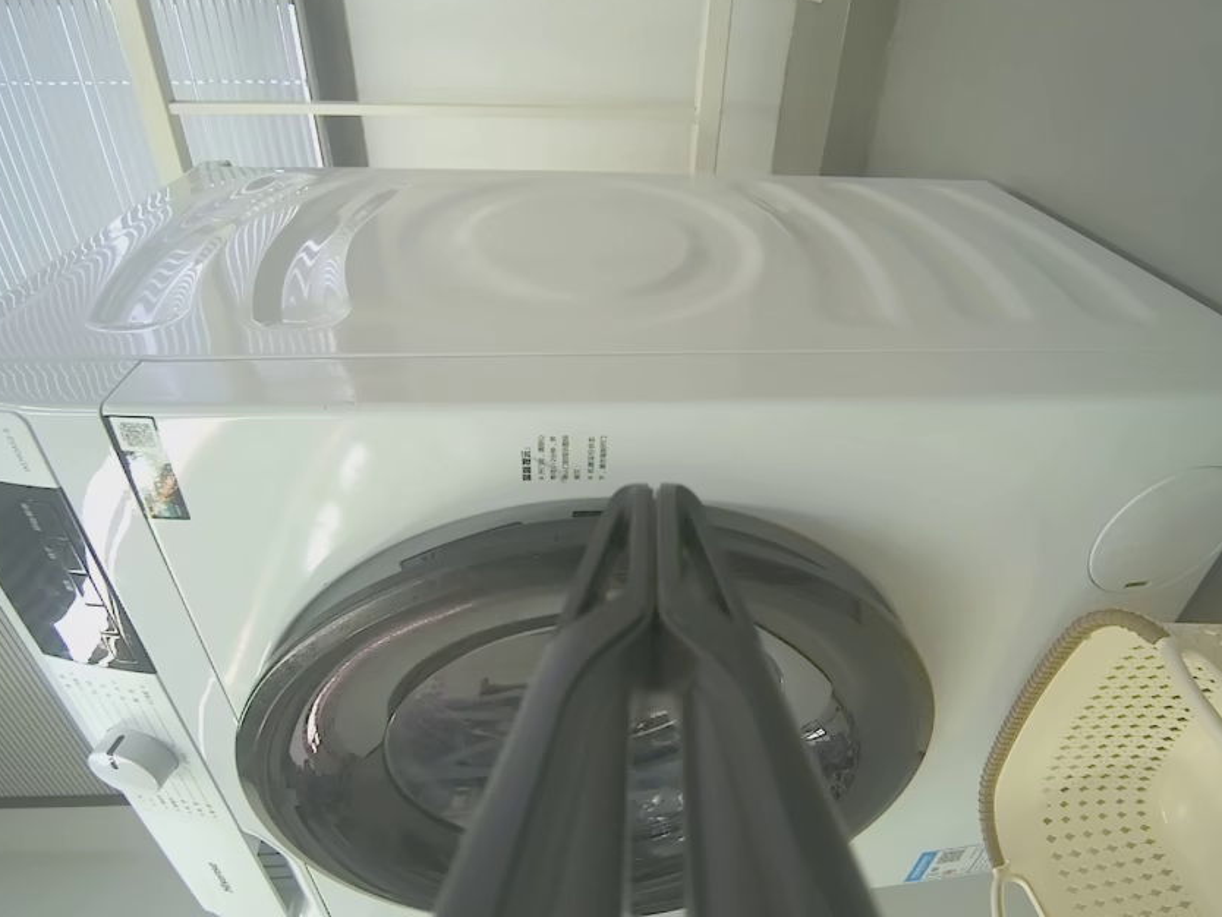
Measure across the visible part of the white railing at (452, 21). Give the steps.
True size ~ 90.3 cm
Edge pixels: (115, 21), (731, 21)
Size in the image = 731 - 115 = 616 px
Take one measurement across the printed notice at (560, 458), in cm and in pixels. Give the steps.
True size ~ 4.9 cm
Edge pixels: (519, 458), (608, 458)
Size in the image = 608 - 519 = 89 px
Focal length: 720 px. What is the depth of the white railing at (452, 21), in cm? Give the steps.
Depth = focal length * true size / size in the image = 720 * 90.3 / 616 = 105.5 cm
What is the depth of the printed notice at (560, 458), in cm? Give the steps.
Depth = focal length * true size / size in the image = 720 * 4.9 / 89 = 39.6 cm
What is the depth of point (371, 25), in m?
1.179
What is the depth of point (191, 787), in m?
0.548
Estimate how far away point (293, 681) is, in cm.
43.0
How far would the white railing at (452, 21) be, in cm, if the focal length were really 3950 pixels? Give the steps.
Depth = focal length * true size / size in the image = 3950 * 90.3 / 616 = 579.0 cm
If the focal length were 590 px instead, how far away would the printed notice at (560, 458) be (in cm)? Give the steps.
Depth = focal length * true size / size in the image = 590 * 4.9 / 89 = 32.5 cm
